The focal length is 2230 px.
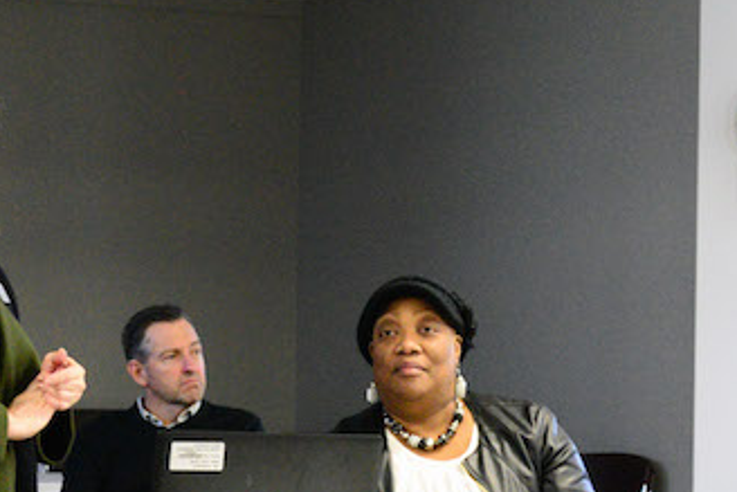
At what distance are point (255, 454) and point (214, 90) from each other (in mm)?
8647

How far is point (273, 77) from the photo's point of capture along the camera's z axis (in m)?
11.4

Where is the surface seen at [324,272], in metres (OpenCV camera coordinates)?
(-0.22, 0.13, 11.11)

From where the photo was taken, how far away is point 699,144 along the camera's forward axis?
338 inches

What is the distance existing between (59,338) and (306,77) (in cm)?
186

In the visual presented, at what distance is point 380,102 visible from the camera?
10663 millimetres

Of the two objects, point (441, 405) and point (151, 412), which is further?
point (151, 412)

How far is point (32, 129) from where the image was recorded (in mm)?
10861

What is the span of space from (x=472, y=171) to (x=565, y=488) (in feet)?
18.7

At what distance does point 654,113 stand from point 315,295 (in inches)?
112

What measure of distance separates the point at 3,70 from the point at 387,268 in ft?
6.84

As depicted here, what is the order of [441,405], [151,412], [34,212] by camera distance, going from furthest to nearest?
[34,212], [151,412], [441,405]

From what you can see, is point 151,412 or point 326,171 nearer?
point 151,412

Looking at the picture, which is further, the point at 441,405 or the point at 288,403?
the point at 288,403

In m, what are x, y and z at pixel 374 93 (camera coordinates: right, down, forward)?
(0.03, -0.73, 10.72)

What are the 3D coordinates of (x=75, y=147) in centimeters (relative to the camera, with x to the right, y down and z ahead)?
(-143, -48, 1097)

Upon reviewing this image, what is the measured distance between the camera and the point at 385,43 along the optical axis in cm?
1061

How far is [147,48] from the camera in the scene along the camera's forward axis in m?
11.2

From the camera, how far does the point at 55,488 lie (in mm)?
7614

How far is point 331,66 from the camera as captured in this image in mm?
11140

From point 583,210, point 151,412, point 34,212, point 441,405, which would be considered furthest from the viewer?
point 34,212

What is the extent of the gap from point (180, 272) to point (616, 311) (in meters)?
2.91

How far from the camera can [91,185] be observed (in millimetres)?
11006
